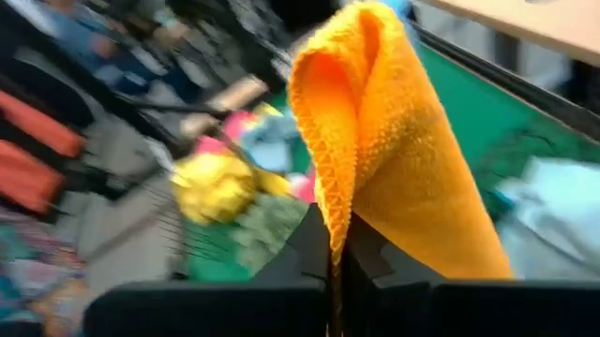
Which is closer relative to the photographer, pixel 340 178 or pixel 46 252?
pixel 340 178

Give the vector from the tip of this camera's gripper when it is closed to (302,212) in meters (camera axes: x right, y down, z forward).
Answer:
(-0.006, 0.045, 0.336)

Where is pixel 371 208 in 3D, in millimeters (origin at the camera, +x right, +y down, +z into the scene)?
(25, 13, 103)

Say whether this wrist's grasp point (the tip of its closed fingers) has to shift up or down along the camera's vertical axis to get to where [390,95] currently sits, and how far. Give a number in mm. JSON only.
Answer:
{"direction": "up", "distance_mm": 40}

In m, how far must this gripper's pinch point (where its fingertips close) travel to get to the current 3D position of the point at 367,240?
0.04

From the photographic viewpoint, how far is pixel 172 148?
893 mm

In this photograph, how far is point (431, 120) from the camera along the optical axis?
96 mm

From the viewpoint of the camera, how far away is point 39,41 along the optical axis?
0.63m

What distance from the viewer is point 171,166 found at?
2.850 ft

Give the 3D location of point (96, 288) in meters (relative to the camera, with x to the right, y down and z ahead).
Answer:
(-1.609, 0.951, 2.375)

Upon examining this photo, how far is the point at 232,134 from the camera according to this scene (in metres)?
0.83

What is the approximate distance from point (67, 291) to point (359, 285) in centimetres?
311.1

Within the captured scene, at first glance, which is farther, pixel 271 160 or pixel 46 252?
pixel 46 252

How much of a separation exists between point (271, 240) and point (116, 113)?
0.60 metres

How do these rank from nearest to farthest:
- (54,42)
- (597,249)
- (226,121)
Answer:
(597,249) → (54,42) → (226,121)

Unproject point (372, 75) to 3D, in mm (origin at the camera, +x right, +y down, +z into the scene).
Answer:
(22, -28, 92)

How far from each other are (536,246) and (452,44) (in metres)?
0.54

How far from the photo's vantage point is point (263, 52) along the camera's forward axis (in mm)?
800

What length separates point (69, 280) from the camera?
2483 mm

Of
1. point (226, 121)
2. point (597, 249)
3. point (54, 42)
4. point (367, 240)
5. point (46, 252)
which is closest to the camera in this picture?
point (367, 240)

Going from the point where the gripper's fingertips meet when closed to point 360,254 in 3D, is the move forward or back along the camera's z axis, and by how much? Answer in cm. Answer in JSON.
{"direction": "back", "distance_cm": 4.1}

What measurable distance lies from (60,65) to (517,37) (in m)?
0.97

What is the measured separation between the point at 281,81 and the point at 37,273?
8.791 ft

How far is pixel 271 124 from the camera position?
2.440 ft

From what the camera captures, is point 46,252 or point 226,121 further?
point 46,252

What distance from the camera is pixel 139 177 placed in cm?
96.2
